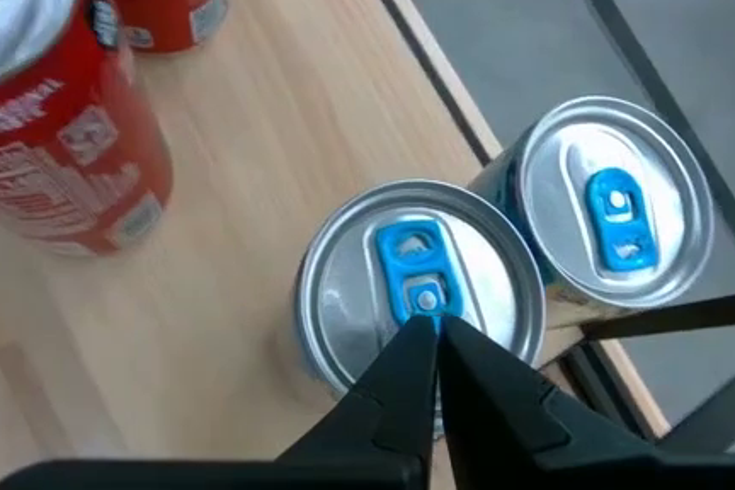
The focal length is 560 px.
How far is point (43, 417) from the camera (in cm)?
24.3
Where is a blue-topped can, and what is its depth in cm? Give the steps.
Pixel: (598, 188)
Opposite edges: (544, 118), (672, 298)
Apparent size = √((672 - 544)² + (298 - 118)²) = 221 px
Actual size ≈ 5.1 cm
Distance from the camera = focal length · actual size / apparent size = 560 · 5.1 / 221 = 12.9 cm
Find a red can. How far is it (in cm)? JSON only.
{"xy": [0, 104], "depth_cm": 11.5}
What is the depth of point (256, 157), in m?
0.248
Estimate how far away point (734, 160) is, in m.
1.473
